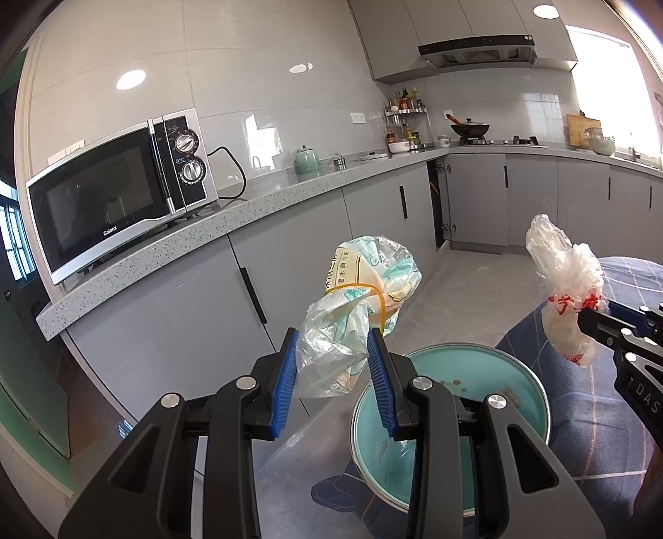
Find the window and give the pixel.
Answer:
(601, 78)

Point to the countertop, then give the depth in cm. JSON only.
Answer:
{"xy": [233, 227], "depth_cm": 47.9}

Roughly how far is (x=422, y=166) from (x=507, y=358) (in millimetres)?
1215

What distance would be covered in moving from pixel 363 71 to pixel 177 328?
2212 millimetres

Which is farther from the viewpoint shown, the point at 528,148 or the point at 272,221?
the point at 528,148

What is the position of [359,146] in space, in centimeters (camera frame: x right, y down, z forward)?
(20.5, -93.0, 171.2)

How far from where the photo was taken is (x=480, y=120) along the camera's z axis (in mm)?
1621

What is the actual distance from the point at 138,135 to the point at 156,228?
22.7 cm

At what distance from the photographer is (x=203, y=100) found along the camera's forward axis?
33.23 inches

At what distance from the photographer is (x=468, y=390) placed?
307mm

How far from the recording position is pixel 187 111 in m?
0.457

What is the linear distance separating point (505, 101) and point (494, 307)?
1.719 meters

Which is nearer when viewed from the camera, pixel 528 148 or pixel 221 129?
pixel 221 129

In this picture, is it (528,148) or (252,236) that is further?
(528,148)

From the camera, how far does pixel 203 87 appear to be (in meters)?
0.818

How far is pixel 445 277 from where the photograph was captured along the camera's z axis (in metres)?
1.535

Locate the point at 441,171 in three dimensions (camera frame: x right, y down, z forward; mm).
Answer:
(785, -723, 1606)

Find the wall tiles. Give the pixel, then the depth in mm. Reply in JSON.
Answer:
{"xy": [257, 70], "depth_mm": 998}

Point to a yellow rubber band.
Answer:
[383,309]

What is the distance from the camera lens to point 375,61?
1.612m

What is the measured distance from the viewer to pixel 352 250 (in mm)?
190
